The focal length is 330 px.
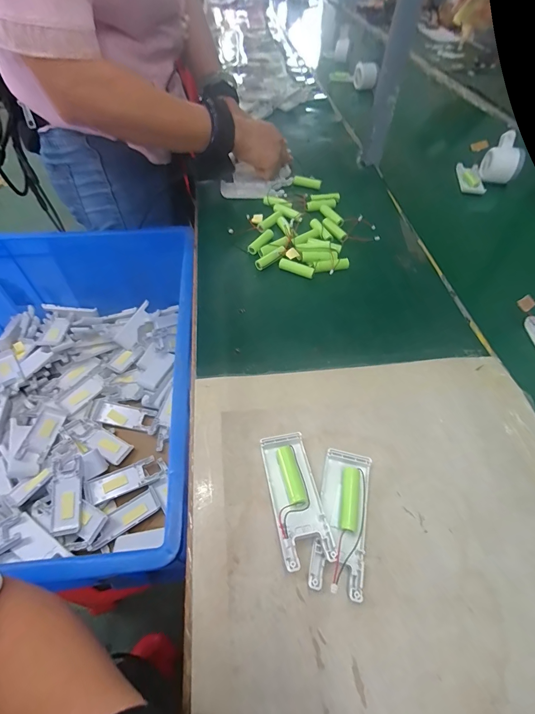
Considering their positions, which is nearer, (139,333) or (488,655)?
(488,655)

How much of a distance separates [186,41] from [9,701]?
0.812 m

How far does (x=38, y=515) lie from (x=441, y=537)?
52.6 cm

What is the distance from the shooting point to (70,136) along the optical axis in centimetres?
52.9

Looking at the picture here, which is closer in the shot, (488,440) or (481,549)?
(481,549)

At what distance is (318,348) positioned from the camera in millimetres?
376

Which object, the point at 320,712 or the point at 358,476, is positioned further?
the point at 358,476

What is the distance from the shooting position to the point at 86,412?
1.986 ft

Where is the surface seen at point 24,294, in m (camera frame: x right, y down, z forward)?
(-0.506, -0.130, 0.684)

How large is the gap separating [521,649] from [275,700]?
0.560 ft

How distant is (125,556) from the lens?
0.948 ft

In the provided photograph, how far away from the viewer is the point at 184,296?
1.597 feet

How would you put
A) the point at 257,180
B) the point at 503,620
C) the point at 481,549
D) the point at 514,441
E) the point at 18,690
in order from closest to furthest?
the point at 18,690, the point at 503,620, the point at 481,549, the point at 514,441, the point at 257,180

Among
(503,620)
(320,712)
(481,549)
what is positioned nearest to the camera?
(320,712)

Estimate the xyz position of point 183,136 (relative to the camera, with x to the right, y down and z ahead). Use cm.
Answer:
(-11.7, -30.7, 45.6)

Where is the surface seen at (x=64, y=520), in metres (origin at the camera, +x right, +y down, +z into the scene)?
(-0.288, 0.232, 0.466)

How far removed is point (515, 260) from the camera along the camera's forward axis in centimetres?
88.2

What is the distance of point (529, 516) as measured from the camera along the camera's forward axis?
10.61 inches

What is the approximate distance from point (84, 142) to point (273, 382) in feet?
1.704

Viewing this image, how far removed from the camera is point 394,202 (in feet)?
1.916

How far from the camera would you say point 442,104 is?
1.743 meters

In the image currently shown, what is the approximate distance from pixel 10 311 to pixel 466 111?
219.2cm

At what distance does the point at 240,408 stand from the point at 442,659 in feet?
0.769
